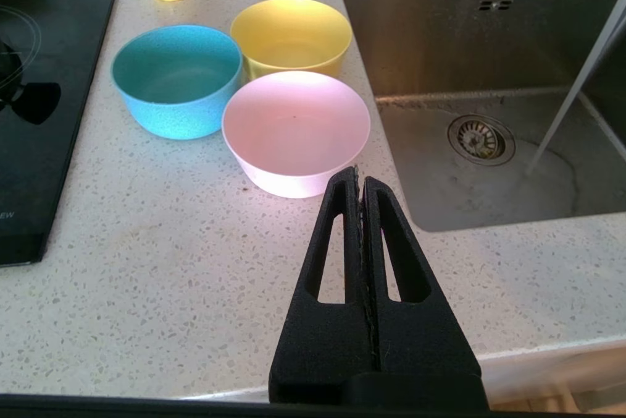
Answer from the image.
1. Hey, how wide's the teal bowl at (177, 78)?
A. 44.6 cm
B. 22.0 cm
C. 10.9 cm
C
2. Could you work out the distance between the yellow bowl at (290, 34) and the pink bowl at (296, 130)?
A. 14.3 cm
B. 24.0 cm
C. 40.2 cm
A
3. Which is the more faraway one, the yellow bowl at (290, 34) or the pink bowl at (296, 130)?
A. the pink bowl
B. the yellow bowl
B
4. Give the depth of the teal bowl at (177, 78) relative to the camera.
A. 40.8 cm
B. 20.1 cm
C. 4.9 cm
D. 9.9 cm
A
